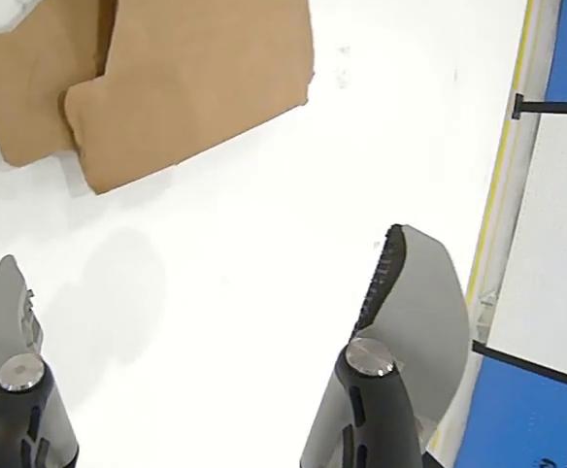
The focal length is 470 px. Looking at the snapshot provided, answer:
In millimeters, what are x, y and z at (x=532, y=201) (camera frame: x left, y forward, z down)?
(-1336, 2717, -180)

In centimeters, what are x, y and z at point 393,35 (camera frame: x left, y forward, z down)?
(-7.4, 34.1, -14.0)

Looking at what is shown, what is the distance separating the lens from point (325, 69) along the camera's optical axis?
28.5 centimetres

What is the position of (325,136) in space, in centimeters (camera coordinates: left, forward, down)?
(-2.2, 30.0, -6.1)

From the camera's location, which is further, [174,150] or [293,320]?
[293,320]

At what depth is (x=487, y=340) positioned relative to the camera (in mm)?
2931

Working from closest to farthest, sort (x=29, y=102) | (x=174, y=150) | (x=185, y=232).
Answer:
1. (x=29, y=102)
2. (x=174, y=150)
3. (x=185, y=232)

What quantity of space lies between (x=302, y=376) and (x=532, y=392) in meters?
2.934

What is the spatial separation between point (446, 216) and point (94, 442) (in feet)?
1.304

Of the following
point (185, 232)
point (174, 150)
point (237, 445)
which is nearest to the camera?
point (174, 150)

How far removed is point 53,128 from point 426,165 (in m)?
0.344

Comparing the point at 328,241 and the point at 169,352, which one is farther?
the point at 328,241

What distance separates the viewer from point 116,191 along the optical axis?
7.41 inches

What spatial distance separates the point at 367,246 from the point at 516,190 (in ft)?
8.897

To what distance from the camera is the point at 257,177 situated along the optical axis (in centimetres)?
25.6

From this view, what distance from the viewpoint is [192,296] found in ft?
0.774

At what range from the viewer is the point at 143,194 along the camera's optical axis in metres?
0.199

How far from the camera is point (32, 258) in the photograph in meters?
0.165

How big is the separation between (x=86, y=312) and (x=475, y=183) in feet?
1.541

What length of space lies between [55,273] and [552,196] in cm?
291.1

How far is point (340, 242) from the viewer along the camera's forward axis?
1.118 ft

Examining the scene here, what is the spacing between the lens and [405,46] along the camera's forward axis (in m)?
0.357

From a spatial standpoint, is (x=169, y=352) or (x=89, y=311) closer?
(x=89, y=311)
